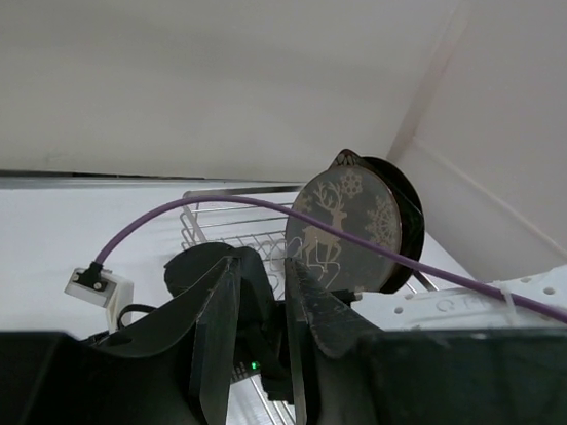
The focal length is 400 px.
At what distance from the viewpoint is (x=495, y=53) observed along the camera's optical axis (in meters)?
0.856

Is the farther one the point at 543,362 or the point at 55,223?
the point at 55,223

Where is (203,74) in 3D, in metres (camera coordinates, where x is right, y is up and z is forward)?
(-0.139, 0.241, 0.700)

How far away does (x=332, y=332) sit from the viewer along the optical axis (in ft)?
0.255

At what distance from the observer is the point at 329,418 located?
0.188 feet

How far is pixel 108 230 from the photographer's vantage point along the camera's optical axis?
612 millimetres

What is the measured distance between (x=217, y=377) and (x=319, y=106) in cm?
82.1

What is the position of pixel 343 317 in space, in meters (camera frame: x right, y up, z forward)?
(0.013, -0.023, 0.087)

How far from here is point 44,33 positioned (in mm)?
550

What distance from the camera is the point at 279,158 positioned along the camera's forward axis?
0.909m

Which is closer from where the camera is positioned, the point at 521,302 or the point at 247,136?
the point at 521,302

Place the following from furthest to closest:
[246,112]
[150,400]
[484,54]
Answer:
[484,54] > [246,112] > [150,400]

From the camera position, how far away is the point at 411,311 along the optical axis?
30.9 centimetres

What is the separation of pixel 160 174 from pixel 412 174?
0.654 m

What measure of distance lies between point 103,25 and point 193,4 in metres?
0.139

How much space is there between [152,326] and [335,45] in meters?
0.804

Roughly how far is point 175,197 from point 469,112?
684mm

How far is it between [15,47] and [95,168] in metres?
0.225

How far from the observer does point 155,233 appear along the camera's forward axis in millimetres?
644

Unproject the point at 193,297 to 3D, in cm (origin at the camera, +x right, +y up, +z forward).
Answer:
(-2.3, -2.1, 10.0)

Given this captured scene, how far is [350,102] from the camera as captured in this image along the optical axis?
90.5cm

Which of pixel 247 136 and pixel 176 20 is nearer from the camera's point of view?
pixel 176 20

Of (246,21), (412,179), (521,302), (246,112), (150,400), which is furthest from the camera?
(412,179)
